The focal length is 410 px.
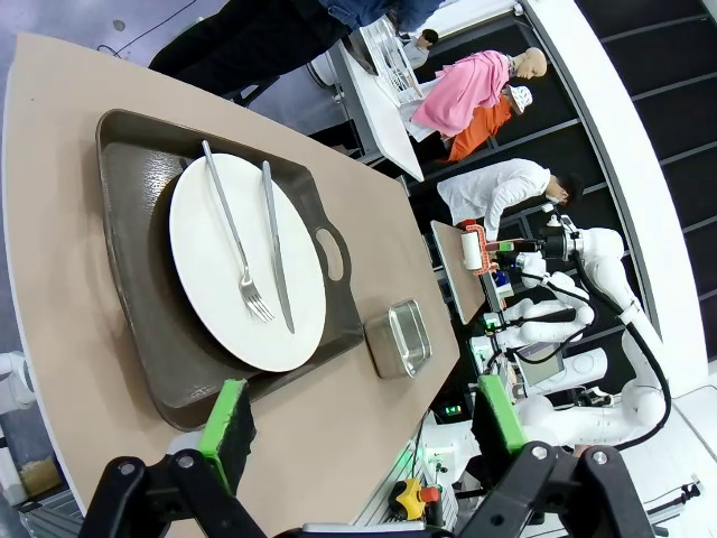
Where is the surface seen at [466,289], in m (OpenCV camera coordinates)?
(0.672, 0.088, 2.438)

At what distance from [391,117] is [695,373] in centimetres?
461.7

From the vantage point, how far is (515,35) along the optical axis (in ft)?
14.204

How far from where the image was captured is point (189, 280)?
13.57 inches

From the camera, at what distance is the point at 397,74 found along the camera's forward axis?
1.859 metres

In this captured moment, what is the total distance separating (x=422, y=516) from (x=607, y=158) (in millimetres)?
4584

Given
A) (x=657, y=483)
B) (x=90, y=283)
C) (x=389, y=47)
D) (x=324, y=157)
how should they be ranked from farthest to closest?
(x=657, y=483) → (x=389, y=47) → (x=324, y=157) → (x=90, y=283)

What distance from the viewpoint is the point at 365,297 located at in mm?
733

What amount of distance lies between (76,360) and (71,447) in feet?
0.209

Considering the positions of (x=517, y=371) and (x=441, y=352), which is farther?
(x=517, y=371)

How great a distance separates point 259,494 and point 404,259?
0.761m

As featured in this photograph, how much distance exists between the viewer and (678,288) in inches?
142.47

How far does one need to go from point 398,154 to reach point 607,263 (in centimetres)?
87.5

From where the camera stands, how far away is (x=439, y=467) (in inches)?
42.10

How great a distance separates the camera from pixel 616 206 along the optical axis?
13.496 feet

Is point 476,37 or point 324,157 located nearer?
point 324,157

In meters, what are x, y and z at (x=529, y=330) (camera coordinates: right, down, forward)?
(0.924, 0.293, 2.041)

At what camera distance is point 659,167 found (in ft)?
12.001

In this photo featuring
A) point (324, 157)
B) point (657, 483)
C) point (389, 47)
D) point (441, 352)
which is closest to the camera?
point (324, 157)

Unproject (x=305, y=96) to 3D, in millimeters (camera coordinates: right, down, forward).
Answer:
(-438, -1503, 3193)

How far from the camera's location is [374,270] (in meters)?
0.822

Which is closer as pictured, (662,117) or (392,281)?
(392,281)

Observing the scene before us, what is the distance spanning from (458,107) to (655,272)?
347.1cm
